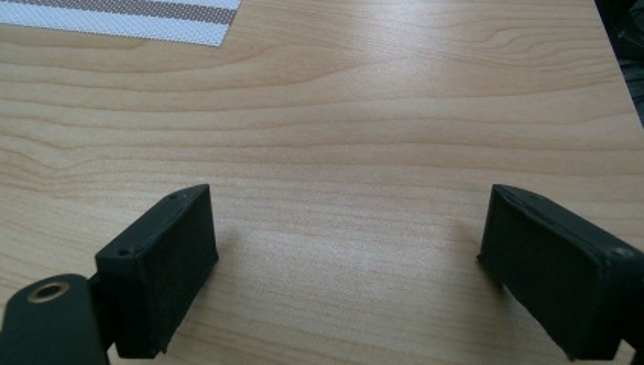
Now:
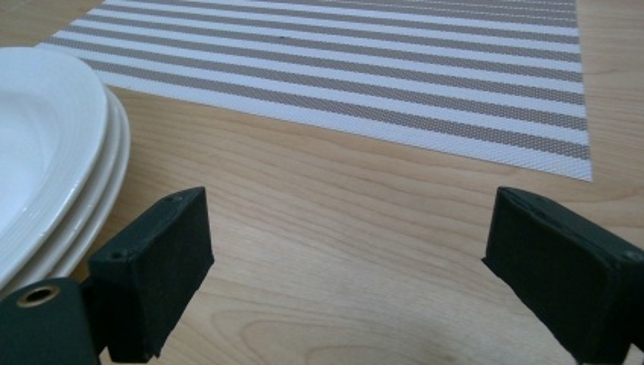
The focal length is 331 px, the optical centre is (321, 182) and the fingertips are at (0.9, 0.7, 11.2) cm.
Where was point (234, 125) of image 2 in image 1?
out of view
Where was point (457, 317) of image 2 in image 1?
out of view
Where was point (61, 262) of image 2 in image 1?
out of view
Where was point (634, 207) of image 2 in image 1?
[251, 68]
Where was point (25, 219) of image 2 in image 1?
out of view
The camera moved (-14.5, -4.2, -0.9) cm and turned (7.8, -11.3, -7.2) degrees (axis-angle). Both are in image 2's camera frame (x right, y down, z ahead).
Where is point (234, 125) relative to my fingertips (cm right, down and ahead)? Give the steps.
Same point in image 1: out of view, so can't triangulate
Depth by eye ≈ 21.7 cm
Right of the camera = (x − centre x) × depth / focal length = (234 − 321) × 21.7 / 331 = -5.7 cm
Down from the camera = (y − centre y) × depth / focal length = (125 − 182) × 21.7 / 331 = -3.7 cm
Offset = (right, down, depth) − fingertips = (-5.7, -3.7, 21.7) − (0.9, 0.7, 11.2) = (-6.6, -4.4, 10.5) cm
Between the fingers? no
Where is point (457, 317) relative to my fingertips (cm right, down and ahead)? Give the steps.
Same point in image 1: out of view, so can't triangulate
Depth by eye ≈ 13.5 cm
Right of the camera = (x − centre x) × depth / focal length = (457 − 321) × 13.5 / 331 = 5.5 cm
Down from the camera = (y − centre y) × depth / focal length = (317 − 182) × 13.5 / 331 = 5.5 cm
Offset = (right, down, depth) − fingertips = (5.5, 5.5, 13.5) − (0.9, 0.7, 11.2) = (4.6, 4.8, 2.3) cm
Between the fingers? no
